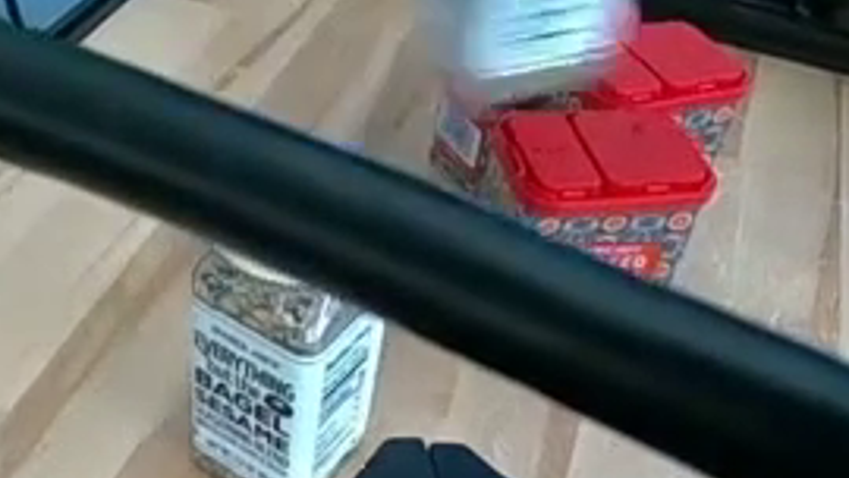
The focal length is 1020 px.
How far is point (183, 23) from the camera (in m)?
0.529
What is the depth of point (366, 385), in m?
0.307
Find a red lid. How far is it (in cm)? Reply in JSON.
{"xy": [687, 58], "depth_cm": 37.5}
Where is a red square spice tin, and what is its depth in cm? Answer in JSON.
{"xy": [599, 174], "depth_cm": 31.9}
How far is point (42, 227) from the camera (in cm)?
40.6
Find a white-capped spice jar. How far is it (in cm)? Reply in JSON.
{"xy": [284, 341], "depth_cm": 26.4}
